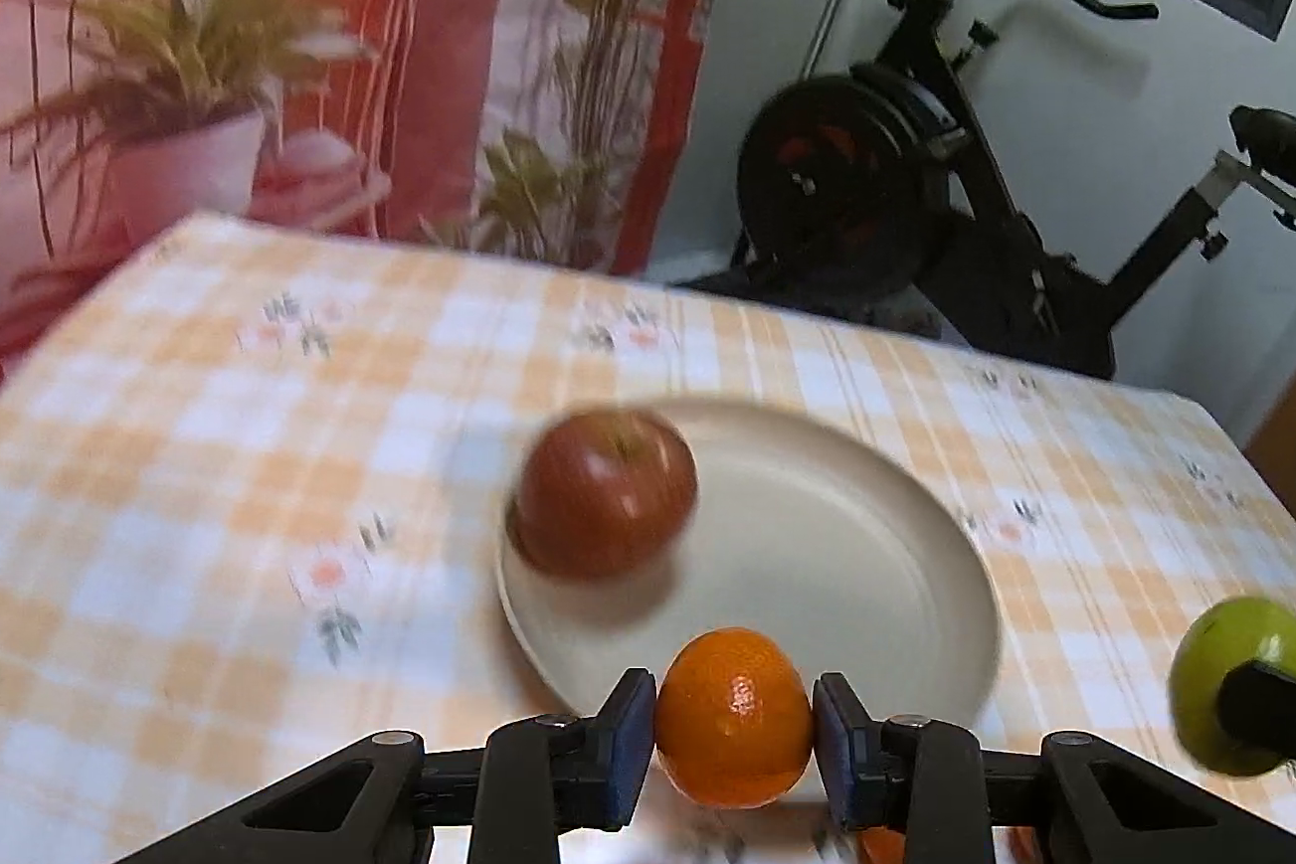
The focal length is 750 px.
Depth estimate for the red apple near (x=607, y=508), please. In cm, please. 24.2 centimetres.
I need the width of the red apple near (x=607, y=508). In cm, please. 6.4 centimetres.
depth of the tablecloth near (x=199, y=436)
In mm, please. 275 millimetres.
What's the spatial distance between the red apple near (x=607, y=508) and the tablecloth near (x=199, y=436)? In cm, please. 20.6 centimetres.
